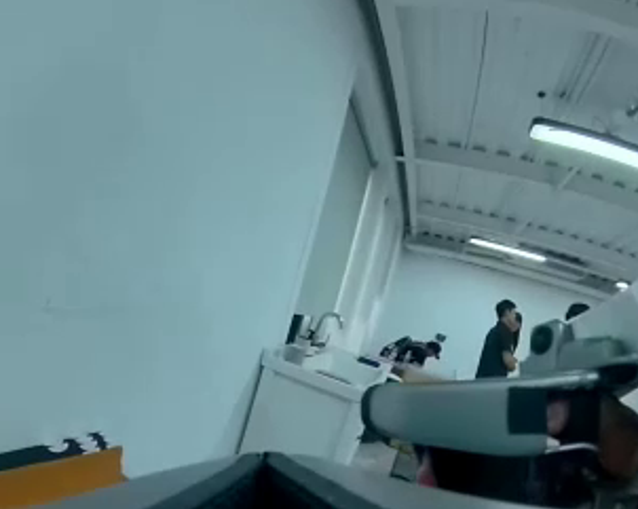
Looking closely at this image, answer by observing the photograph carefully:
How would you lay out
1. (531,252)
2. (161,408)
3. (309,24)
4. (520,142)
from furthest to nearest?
(531,252), (520,142), (309,24), (161,408)

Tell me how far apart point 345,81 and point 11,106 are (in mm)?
1597

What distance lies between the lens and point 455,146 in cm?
316.8

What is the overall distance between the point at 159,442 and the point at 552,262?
18.730 ft

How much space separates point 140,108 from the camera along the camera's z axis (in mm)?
573

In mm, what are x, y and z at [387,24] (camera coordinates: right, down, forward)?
(433, -1336, 1701)

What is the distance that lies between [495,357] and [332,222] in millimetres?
2054

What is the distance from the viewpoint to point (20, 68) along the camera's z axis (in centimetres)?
33.4

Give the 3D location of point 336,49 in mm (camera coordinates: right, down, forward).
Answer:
(114, -1007, 1476)

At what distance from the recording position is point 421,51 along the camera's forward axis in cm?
210.3

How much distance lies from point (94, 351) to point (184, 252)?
33.9 centimetres

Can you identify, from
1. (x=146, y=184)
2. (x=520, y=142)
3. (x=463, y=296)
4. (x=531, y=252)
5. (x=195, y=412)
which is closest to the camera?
(x=146, y=184)

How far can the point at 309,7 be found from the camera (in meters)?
1.147

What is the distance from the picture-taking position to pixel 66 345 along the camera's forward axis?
48.2 cm

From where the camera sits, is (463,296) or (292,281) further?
(463,296)

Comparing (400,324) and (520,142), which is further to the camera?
(400,324)

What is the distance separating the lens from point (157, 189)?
66.1 centimetres

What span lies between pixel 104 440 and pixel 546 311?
20.153ft

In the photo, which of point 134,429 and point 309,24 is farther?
point 309,24

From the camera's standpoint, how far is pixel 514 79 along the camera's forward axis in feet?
6.719

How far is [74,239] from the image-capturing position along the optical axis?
485 millimetres

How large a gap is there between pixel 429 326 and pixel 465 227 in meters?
1.731

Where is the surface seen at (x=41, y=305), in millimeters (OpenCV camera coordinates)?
(-489, 77, 430)
